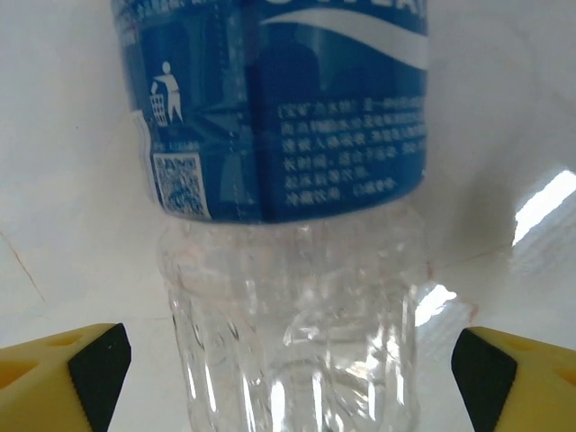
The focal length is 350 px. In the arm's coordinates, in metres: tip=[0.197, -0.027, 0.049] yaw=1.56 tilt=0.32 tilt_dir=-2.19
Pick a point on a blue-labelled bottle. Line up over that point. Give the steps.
Blue-labelled bottle: pixel (261, 283)
Where the gripper would land: (314, 290)
Offset right in the picture ≈ -0.019 m
Offset up in the picture ≈ 0.001 m
Picture right, in the arm's axes = (cos(yaw), sin(yaw)) = (cos(1.56), sin(1.56)) = (0.011, 1.000)
Picture up, in the arm's axes = (-sin(yaw), cos(yaw)) = (-1.000, 0.011)
Move = offset right × picture right + offset up × picture up = -0.019 × (0.011, 1.000) + 0.001 × (-1.000, 0.011) = (-0.001, -0.019) m
Target = tip + move = (0.197, -0.027) + (-0.001, -0.019) = (0.196, -0.046) m
Length of the move = √((-0.001)² + (-0.019)²) = 0.019 m
Already lined up (within 0.02 m)? 0.019 < 0.02, so yes
